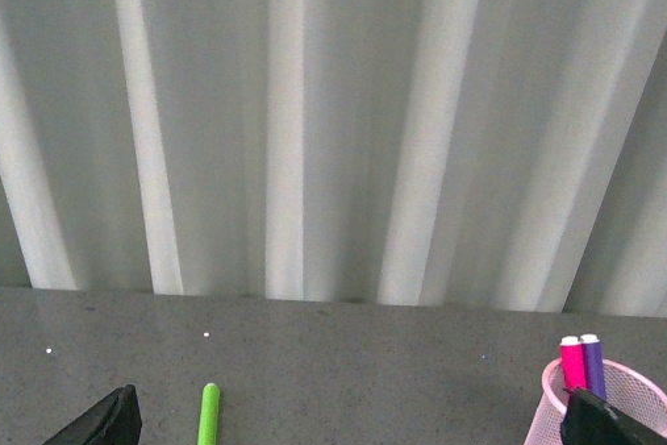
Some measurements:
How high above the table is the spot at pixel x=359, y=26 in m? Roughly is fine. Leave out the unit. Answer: 0.32
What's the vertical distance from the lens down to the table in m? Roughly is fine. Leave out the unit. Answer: 0.35
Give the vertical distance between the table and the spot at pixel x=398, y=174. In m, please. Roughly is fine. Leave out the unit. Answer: 0.17
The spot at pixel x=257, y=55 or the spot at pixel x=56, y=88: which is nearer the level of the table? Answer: spot at pixel x=56, y=88
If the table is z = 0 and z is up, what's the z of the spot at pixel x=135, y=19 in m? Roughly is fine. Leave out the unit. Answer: 0.32
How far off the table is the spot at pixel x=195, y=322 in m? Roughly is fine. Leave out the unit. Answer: 0.00
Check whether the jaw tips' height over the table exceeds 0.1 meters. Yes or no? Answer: Yes.
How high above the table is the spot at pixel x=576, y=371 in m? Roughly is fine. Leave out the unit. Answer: 0.11
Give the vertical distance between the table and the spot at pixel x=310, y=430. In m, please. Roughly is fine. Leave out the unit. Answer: 0.00
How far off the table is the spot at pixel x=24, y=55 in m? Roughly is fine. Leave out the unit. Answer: 0.28
